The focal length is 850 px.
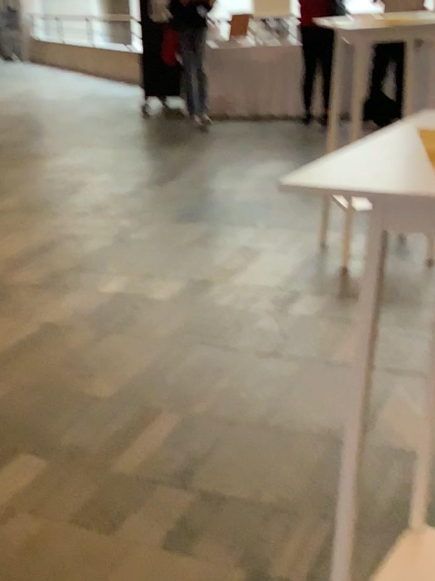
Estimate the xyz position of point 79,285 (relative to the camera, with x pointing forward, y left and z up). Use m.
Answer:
(4.49, 0.73, 0.02)

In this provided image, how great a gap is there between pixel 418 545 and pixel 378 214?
35.9 inches

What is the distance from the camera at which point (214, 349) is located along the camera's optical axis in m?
3.63

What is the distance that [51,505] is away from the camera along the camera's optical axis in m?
2.56

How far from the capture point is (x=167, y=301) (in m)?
4.21

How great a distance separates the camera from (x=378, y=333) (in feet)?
12.0

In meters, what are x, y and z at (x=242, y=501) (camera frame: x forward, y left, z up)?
(2.54, -0.08, -0.64)

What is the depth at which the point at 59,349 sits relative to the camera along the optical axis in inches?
146

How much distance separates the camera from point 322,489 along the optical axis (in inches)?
102

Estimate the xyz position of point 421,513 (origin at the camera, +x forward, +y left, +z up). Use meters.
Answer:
(2.13, -0.51, -0.56)

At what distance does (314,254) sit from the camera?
4821mm

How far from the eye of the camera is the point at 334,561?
221cm

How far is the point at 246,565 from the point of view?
7.41 feet
